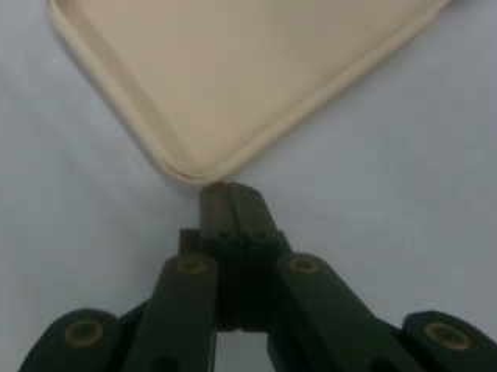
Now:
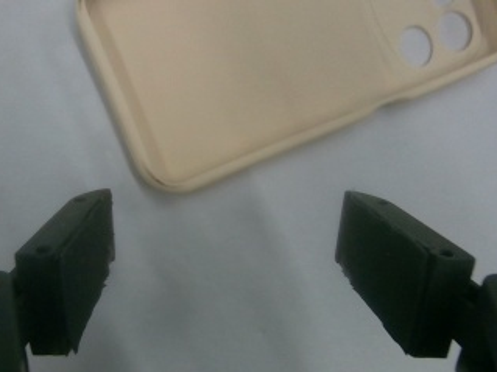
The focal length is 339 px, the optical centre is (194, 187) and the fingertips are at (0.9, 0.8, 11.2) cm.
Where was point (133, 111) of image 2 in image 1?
[140, 104]
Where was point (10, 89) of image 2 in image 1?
[6, 110]
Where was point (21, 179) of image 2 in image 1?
[43, 205]
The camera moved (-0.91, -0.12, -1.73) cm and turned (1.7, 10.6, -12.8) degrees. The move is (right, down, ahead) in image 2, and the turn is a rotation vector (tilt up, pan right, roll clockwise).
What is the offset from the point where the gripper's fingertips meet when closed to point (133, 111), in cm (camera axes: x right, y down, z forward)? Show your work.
In image 1: (140, 104)
Lens distortion: small
Without the rotation = (140, 104) rotated by (-1.7, -10.6, 12.8) degrees = (94, 94)
Parallax in x = 94 − 133 = -39 px
Pixels from centre = 94 − 194 = -100 px
Depth = (focal length × move right − pixels from centre × move ahead) / parallax = (339 × (-0.91) − (-100) × (-1.73)) / (-39) = (-308.49 − 173) / (-39) = -481.49 / (-39) = 12.3 cm
Right of the camera = (x − centre x) × depth / focal length = (133 − 194) × 12.3 / 339 = -2.2 cm
Down from the camera = (y − centre y) × depth / focal length = (111 − 187) × 12.3 / 339 = -2.8 cm
Offset = (right, down, depth) − fingertips = (-2.2, -2.8, 12.3) − (0.9, 0.8, 11.2) = (-3.1, -3.6, 1.1) cm
Between the fingers? no
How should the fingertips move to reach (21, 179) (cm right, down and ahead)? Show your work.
In image 1: (43, 205)
Lens distortion: small
Without the rotation = (43, 205) rotated by (-1.7, -10.6, 12.8) degrees = (-41, 172)
Parallax in x = -41 − 21 = -62 px
Pixels from centre = -41 − 194 = -235 px
Depth = (focal length × move right − pixels from centre × move ahead) / parallax = (339 × (-0.91) − (-235) × (-1.73)) / (-62) = (-308.49 − 406.55) / (-62) = -715.04 / (-62) = 11.5 cm
Right of the camera = (x − centre x) × depth / focal length = (21 − 194) × 11.5 / 339 = -5.9 cm
Down from the camera = (y − centre y) × depth / focal length = (179 − 187) × 11.5 / 339 = -0.3 cm
Offset = (right, down, depth) − fingertips = (-5.9, -0.3, 11.5) − (0.9, 0.8, 11.2) = (-6.8, -1.1, 0.3) cm
Between the fingers? no
